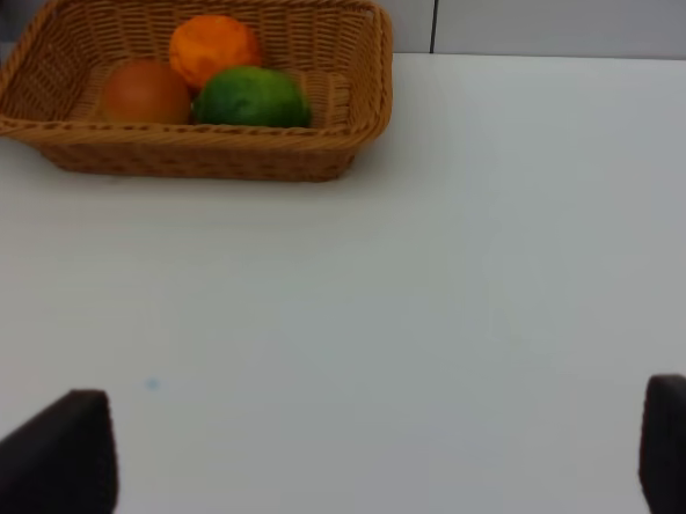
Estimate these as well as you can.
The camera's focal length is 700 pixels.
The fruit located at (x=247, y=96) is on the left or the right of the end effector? Left for the fruit located at (x=247, y=96).
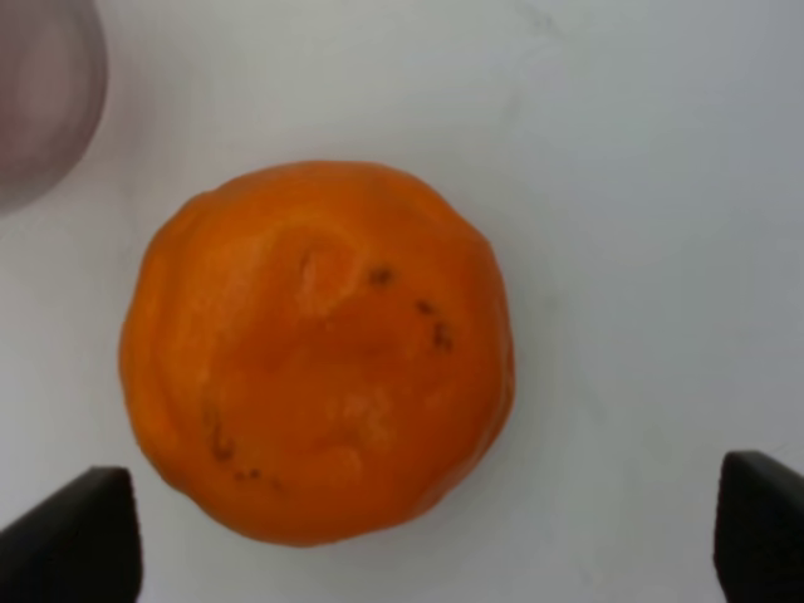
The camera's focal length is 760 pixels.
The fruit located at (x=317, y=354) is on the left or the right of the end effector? Left for the fruit located at (x=317, y=354).
